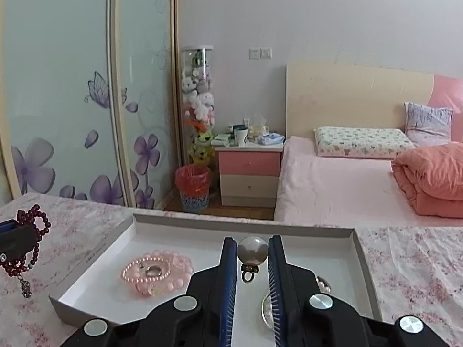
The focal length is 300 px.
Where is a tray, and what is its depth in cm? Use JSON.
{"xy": [92, 291], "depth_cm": 29.5}
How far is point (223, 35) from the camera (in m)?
2.133
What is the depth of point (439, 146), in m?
1.221
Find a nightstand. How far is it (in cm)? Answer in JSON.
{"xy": [249, 171], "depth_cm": 207.1}
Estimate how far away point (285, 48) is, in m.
2.104
